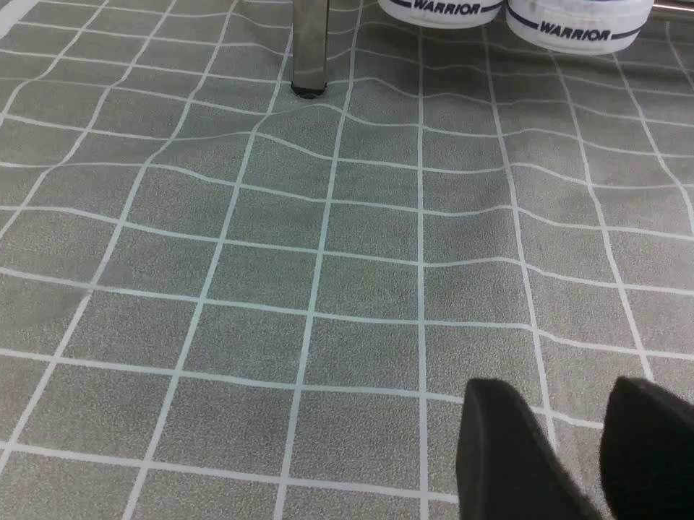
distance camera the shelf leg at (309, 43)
About 38.4cm.

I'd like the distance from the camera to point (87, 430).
Close to 23.0cm.

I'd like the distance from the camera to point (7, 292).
Looks like 27.2cm.

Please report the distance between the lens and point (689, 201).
Somewhere near 36.4cm.

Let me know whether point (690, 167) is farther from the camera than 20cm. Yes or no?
yes

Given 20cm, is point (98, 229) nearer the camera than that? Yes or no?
no

